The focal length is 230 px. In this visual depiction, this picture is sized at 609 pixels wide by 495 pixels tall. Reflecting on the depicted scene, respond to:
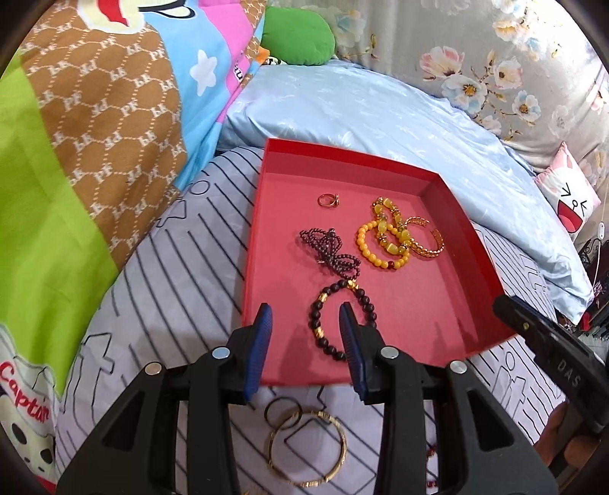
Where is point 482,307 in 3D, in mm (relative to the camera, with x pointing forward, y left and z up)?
(194, -193, -65)

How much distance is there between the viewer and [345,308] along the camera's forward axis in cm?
11.2

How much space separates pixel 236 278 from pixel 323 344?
0.09 metres

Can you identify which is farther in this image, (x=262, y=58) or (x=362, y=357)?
(x=262, y=58)

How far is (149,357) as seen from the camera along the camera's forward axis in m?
0.13

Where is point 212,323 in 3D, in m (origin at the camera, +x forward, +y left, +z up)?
(0.159, 0.068, -0.056)

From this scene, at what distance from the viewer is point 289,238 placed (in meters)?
0.22

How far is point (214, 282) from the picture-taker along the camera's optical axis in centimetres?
17.9

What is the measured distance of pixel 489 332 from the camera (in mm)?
176

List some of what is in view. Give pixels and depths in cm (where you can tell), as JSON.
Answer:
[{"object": "gold bangle", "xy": [308, 449]}, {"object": "small dark ring", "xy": [283, 412]}, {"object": "gold cuff", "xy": [428, 237], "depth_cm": 26.4}, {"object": "light blue pillow", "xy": [380, 118], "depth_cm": 40.5}, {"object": "dark purple bead chain", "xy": [329, 253]}, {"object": "colourful cartoon blanket", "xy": [95, 133]}]

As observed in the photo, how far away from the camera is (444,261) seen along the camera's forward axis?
24.4cm

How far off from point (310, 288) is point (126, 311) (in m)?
0.16

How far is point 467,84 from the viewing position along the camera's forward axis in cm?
64.8

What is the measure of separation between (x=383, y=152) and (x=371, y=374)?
12.03 inches

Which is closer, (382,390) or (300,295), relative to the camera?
(382,390)

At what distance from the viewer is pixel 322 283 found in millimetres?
200

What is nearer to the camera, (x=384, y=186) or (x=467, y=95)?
(x=384, y=186)

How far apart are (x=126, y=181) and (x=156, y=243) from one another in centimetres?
6.5
